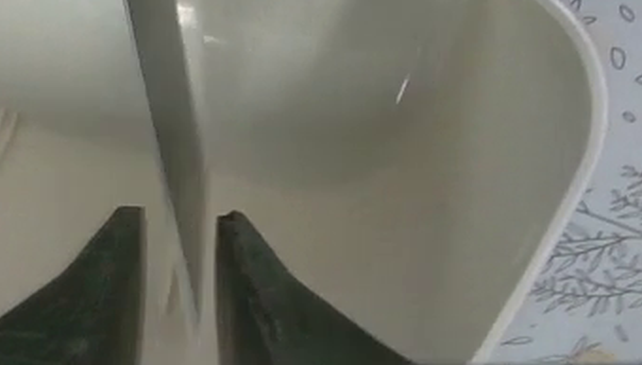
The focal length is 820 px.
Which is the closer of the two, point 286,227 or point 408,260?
point 408,260

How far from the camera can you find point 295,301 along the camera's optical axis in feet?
0.322

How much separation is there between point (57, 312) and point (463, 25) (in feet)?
0.475

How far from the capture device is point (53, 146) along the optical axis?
0.213 metres

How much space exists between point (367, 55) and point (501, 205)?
63 millimetres

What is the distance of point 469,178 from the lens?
0.611ft

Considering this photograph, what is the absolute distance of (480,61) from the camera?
19.5 centimetres

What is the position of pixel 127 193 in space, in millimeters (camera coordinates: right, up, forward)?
(-50, -3, 207)

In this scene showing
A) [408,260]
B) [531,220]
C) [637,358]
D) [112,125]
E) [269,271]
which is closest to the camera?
[269,271]

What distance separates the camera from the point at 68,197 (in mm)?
198

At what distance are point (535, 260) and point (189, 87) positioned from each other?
0.104 metres

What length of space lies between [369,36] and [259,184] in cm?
5.1

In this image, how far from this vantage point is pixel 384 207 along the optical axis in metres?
0.219

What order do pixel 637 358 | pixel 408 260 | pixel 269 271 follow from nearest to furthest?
pixel 269 271
pixel 408 260
pixel 637 358

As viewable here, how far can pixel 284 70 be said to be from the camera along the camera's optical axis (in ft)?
0.704

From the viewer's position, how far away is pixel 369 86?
0.719 feet

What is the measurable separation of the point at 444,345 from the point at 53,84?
0.392ft

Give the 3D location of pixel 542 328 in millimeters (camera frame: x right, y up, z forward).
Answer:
(66, -44, 269)

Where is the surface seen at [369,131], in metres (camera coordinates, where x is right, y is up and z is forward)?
(0.012, 0.014, 0.225)

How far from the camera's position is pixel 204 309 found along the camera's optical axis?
0.184 m

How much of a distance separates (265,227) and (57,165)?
5.7 centimetres
